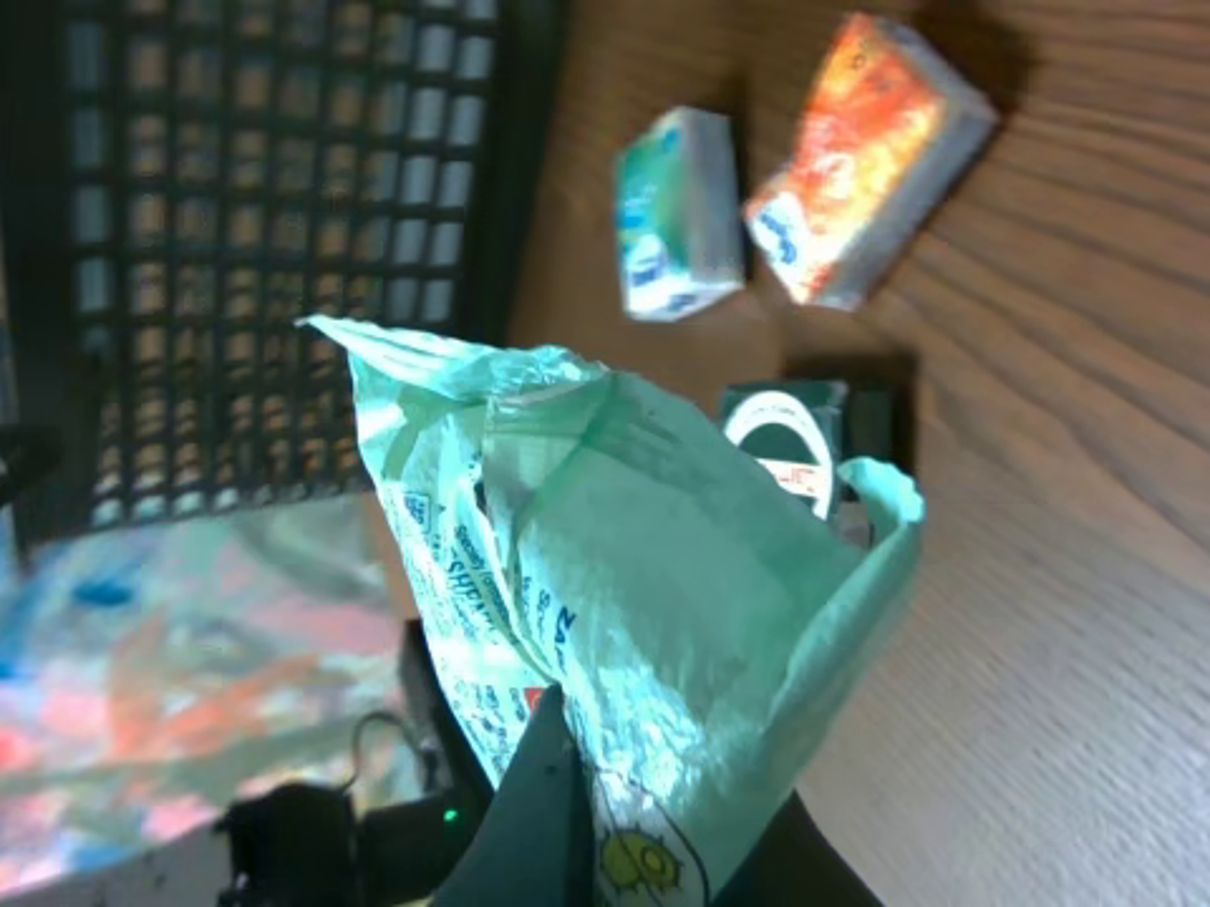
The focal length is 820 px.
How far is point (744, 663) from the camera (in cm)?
7.6
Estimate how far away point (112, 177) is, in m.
0.387
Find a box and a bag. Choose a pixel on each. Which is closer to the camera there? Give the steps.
Box: at (679, 230), depth ≈ 31.9 cm
Bag: at (628, 575), depth ≈ 8.5 cm
Depths: 8.5 < 31.9
Closer: bag
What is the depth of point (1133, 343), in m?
0.198
